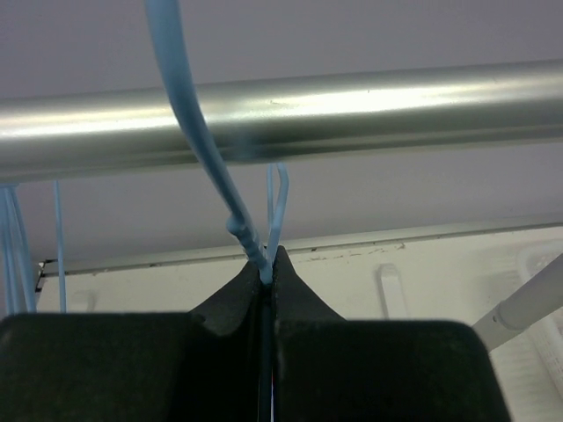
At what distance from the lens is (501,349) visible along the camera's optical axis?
50.9 cm

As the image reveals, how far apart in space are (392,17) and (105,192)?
43.7 cm

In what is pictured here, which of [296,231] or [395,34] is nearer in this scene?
[395,34]

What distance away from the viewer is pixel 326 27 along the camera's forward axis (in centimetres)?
32.5

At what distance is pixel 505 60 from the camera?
37.0 cm

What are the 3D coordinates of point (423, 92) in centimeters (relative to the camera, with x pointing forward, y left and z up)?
(8.5, -3.4, 3.0)

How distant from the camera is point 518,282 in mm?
565

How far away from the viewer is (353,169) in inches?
19.81

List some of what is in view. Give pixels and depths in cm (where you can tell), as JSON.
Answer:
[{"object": "light-blue wire hanger", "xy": [265, 255]}, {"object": "hook", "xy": [193, 124]}, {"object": "rail", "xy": [369, 106], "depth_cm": 8.4}]

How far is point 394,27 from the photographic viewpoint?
32.9 centimetres

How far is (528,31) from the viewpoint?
13.57 inches

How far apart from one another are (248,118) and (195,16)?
27.9 cm

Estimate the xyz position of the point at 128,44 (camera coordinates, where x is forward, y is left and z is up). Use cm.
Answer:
(31.9, 14.9, 15.9)

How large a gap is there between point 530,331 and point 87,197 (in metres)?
0.698

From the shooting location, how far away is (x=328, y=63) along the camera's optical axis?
14.03 inches

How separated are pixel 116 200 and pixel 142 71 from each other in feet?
0.807

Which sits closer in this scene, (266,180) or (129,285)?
(266,180)

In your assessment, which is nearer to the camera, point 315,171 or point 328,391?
point 328,391
